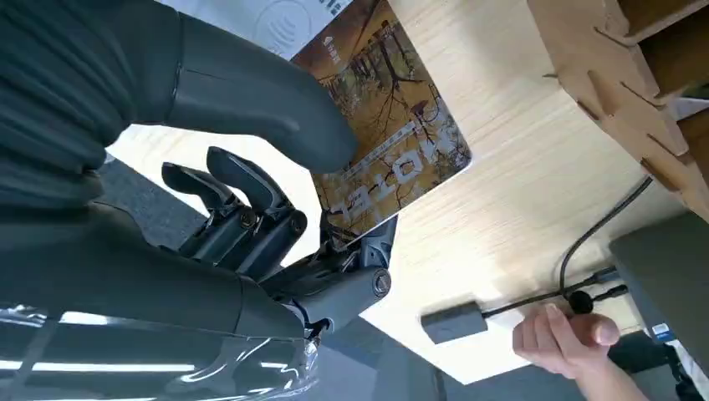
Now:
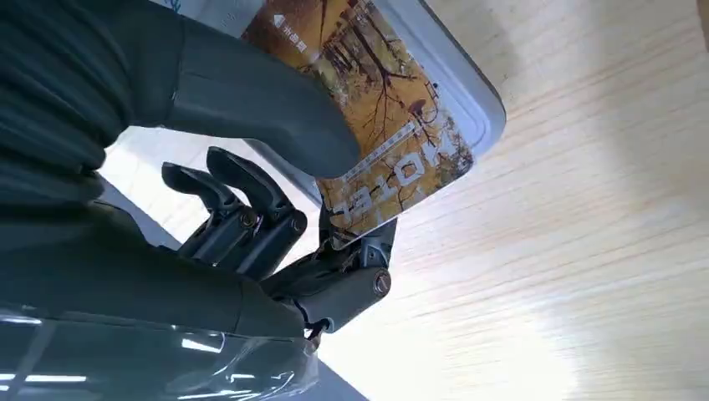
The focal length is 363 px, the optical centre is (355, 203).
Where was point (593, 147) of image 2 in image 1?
[461, 44]
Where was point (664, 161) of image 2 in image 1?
[506, 48]
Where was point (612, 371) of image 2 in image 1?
[507, 222]
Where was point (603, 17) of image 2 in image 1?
out of view
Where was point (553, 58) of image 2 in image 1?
out of view
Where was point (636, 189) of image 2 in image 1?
[494, 71]
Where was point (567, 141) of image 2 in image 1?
[444, 42]
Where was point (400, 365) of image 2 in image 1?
hidden
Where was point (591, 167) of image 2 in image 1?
[463, 59]
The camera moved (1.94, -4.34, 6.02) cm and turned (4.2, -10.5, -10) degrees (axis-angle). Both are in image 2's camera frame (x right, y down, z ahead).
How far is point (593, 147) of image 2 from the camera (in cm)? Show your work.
In image 1: (461, 44)
Lens distortion: small
With the camera's turn undone = (461, 44) rotated by (-4.2, 10.5, 10) degrees = (560, 91)
Parallax in y = 91 − 147 = -56 px
Pixels from centre = 91 − 203 = -112 px
Depth = (focal length × move down − pixels from centre × move ahead) ÷ parallax = (363 × (-4.34) − (-112) × 6.02) ÷ (-56) = (-1575.42 − (-674.24)) ÷ (-56) = -901.18 ÷ (-56) = 16.1 cm
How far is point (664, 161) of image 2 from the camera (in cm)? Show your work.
In image 1: (506, 48)
Lens distortion: small
With the camera's turn undone = (506, 48) rotated by (-4.2, 10.5, 10) degrees = (611, 100)
Parallax in y = 100 − 161 = -61 px
Pixels from centre = 100 − 203 = -103 px
Depth = (focal length × move down − pixels from centre × move ahead) ÷ parallax = (363 × (-4.34) − (-103) × 6.02) ÷ (-61) = (-1575.42 − (-620.06)) ÷ (-61) = -955.36 ÷ (-61) = 15.7 cm
